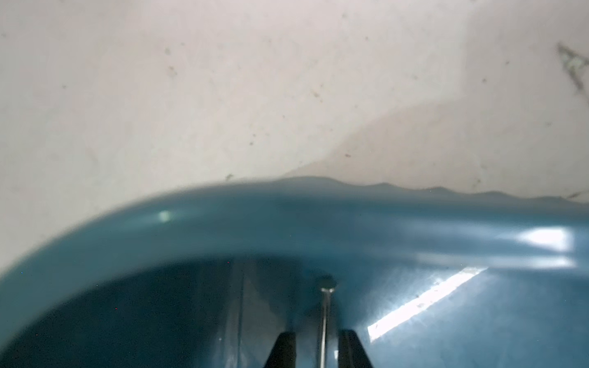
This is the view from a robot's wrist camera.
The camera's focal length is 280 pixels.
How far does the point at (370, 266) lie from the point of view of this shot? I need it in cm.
8.9 centimetres
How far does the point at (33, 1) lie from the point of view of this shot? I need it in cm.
9.0 centimetres
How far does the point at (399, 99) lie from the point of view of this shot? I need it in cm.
8.2 centimetres
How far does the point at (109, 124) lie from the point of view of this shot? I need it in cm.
9.5 centimetres
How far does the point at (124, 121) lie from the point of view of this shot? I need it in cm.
9.4 centimetres
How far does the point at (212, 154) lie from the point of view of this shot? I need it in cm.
9.3 centimetres
